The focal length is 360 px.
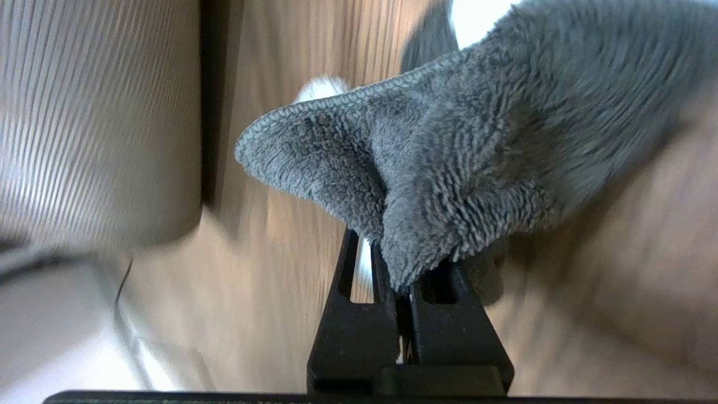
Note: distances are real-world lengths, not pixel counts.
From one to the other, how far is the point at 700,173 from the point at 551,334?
90 millimetres

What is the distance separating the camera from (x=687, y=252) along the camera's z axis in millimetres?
125

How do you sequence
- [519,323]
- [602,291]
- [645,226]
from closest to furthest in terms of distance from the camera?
1. [645,226]
2. [602,291]
3. [519,323]

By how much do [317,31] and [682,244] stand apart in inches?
7.35

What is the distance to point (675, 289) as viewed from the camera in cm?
13.2

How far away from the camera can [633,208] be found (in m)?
0.123

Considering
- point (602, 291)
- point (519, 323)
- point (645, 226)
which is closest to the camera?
point (645, 226)

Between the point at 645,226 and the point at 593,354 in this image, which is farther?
the point at 593,354

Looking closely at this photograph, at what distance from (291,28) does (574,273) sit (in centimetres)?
19.0

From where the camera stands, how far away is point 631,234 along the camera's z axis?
0.128 metres

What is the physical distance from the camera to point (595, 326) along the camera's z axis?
15.6 centimetres

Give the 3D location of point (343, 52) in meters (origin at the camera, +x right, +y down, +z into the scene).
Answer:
(-0.009, -0.077, 0.187)

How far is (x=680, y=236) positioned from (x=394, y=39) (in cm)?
13.4

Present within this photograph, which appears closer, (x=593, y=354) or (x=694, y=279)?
(x=694, y=279)

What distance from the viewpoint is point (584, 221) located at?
13.8 cm

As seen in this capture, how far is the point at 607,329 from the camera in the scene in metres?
0.154

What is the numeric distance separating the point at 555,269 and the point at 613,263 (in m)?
0.022

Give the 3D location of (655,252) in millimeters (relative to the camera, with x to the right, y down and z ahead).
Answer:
(108, 19, 130)

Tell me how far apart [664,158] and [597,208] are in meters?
0.030

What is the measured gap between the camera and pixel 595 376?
0.167m

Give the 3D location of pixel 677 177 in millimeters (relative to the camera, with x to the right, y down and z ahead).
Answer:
(100, -7, 112)

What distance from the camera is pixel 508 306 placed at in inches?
6.89
